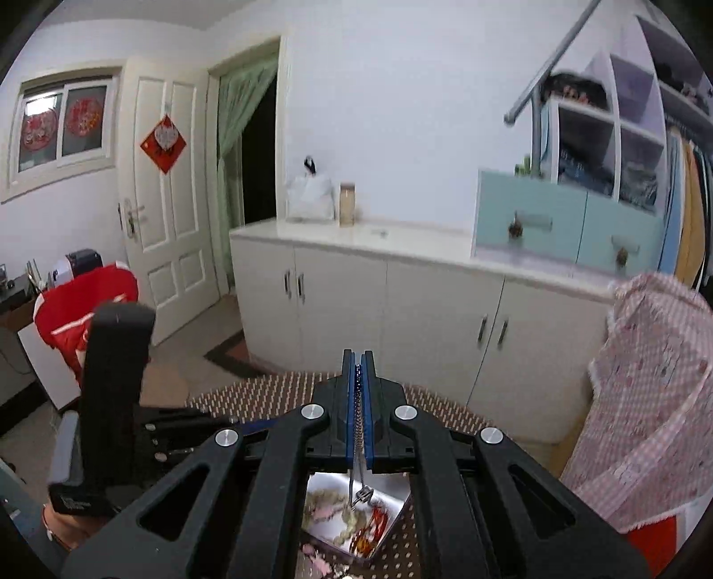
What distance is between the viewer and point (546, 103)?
1.877 ft

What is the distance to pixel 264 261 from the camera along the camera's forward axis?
1106mm

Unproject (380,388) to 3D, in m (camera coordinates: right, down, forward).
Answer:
(0.009, 0.035, 0.096)

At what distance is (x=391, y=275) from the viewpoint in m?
0.881

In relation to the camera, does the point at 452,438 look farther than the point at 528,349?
No

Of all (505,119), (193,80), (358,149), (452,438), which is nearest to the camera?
(452,438)

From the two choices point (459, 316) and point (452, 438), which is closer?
point (452, 438)

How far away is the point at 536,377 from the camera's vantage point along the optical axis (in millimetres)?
759

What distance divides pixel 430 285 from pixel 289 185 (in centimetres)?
89.4

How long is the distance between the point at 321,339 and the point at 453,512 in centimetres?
109.0

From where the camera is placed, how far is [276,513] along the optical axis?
42mm

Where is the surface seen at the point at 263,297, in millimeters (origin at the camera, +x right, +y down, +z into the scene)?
(-410, 27, 1187)

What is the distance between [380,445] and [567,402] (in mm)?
1062

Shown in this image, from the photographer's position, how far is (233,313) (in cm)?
199.7

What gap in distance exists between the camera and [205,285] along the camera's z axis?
6.525ft

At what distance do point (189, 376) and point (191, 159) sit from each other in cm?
149.5

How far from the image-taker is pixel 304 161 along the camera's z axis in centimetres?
131.2

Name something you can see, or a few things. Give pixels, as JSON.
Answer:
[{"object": "tray", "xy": [397, 512]}, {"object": "silver chain", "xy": [358, 428]}]
